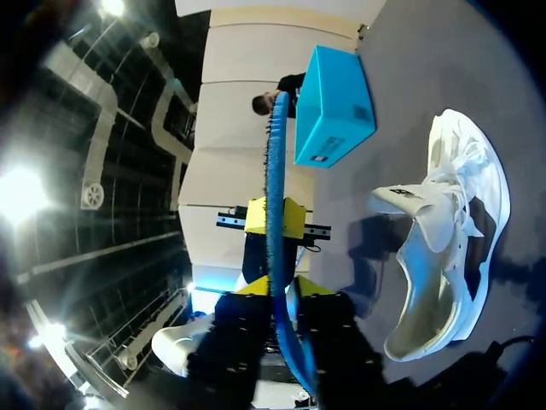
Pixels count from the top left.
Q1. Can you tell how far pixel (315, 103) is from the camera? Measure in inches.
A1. 25.4

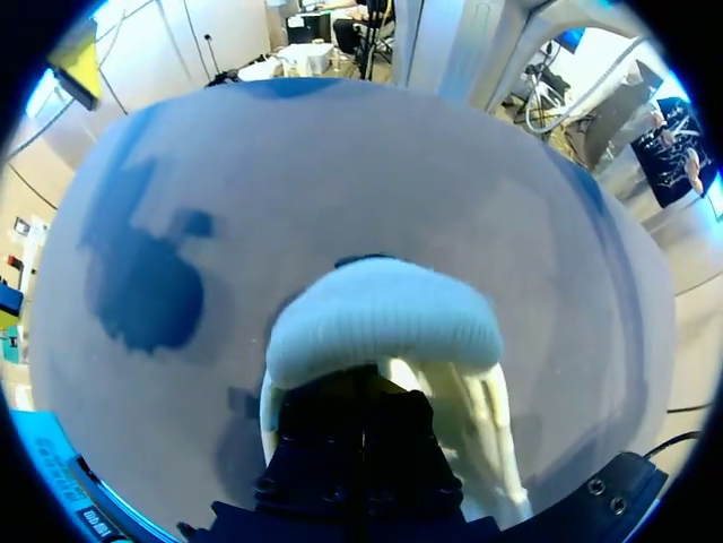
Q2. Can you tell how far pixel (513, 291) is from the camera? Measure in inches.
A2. 6.2

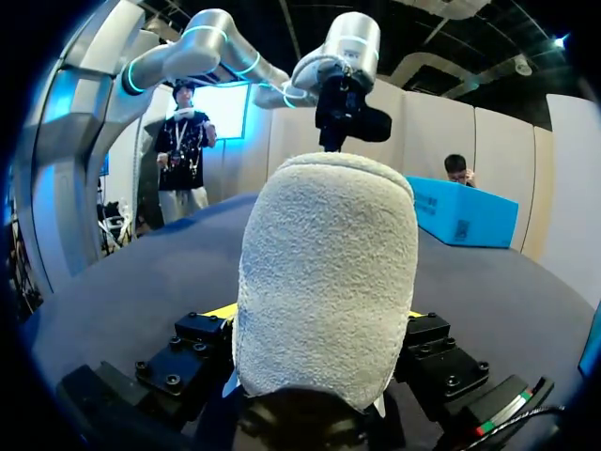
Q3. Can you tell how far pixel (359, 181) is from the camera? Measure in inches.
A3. 2.5

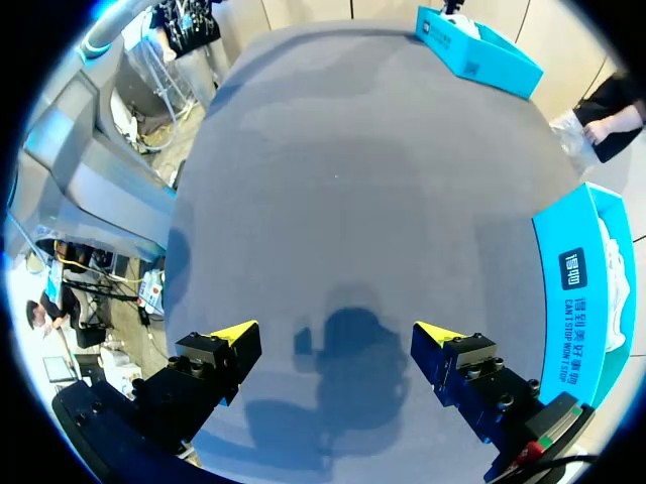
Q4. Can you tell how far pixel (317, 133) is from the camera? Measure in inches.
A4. 12.4

